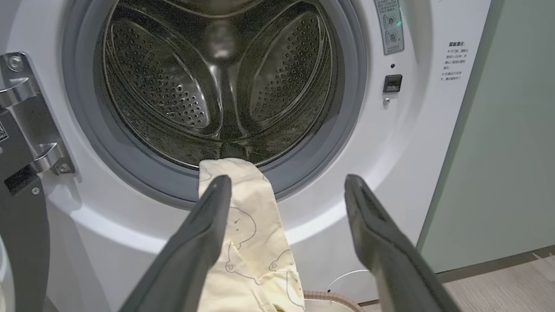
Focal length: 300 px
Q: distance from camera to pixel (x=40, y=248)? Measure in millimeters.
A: 322 millimeters or so.
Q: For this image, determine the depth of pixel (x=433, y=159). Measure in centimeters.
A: It's about 41.5 centimeters away.
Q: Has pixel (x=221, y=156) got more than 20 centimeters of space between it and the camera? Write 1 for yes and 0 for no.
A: 1
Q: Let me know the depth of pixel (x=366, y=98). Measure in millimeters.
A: The depth is 368 millimeters.
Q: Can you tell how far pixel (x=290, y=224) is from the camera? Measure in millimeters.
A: Roughly 469 millimeters from the viewpoint.
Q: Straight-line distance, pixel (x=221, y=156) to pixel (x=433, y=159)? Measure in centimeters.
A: 31.3 centimeters
